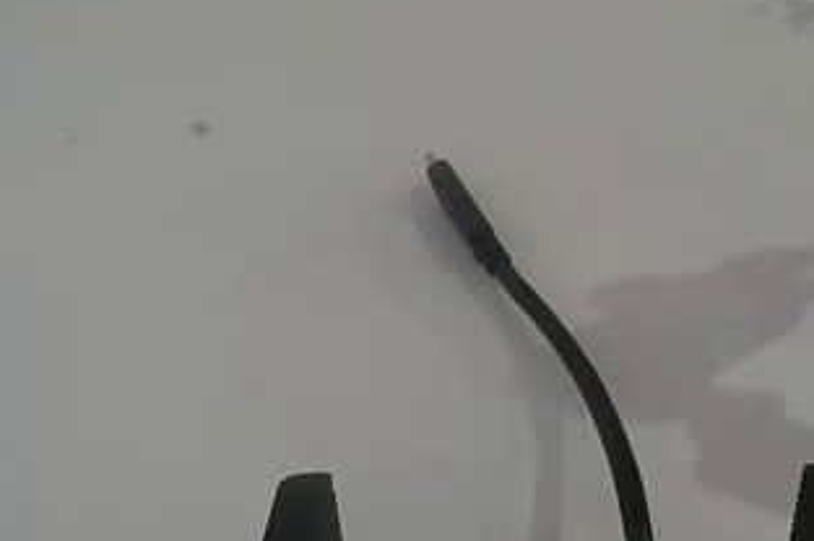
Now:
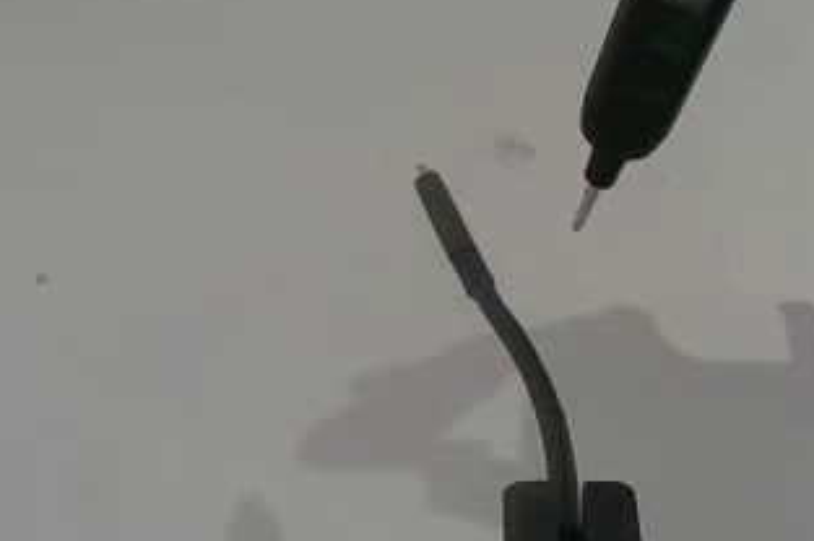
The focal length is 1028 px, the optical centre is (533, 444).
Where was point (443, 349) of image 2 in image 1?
[719, 265]
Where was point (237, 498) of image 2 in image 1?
[435, 433]
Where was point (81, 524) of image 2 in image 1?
[233, 445]
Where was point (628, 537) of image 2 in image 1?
on the gripper
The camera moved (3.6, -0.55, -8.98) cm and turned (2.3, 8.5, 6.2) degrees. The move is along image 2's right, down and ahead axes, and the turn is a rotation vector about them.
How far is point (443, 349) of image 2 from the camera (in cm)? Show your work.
Same point in image 1: (719, 265)
Lens distortion: small
Corrected for the turn = (719, 265) rotated by (-2.3, -8.5, -6.2) degrees = (546, 299)
Shift in x = 546 − 443 = 103 px
Pixels from centre = 546 − 533 = 13 px
Depth = (focal length × move right − pixels from centre × move ahead) / shift = (1028 × 3.6 − 13 × (-8.98)) / 103 = (3700.8 − (-116.74)) / 103 = 3817.54 / 103 = 37.1 cm
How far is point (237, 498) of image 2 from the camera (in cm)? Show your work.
Same point in image 1: (435, 433)
Lens distortion: small
Corrected for the turn = (435, 433) rotated by (-2.3, -8.5, -6.2) degrees = (280, 494)
Shift in x = 280 − 237 = 43 px
Pixels from centre = 280 − 533 = -253 px
Depth = (focal length × move right − pixels from centre × move ahead) / shift = (1028 × 3.6 − (-253) × (-8.98)) / 43 = (3700.8 − 2271.94) / 43 = 1428.86 / 43 = 33.2 cm
